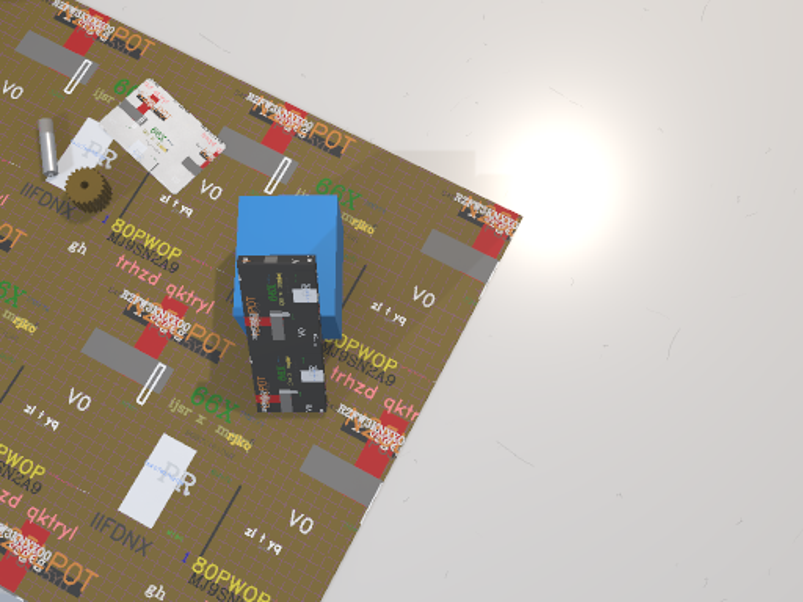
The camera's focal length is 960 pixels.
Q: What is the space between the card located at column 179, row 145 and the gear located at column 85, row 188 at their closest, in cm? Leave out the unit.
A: 3
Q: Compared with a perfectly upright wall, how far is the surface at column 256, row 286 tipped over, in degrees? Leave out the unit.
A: 36
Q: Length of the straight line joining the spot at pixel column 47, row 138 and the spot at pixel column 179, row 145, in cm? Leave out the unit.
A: 10
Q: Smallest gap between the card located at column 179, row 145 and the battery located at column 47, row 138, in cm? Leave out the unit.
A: 3
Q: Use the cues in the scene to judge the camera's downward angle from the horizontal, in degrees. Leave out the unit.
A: 74
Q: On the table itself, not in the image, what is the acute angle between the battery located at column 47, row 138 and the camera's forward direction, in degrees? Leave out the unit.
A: 9
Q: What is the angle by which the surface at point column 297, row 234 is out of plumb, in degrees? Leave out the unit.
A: 90
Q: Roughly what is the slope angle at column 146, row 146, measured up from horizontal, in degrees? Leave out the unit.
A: 0
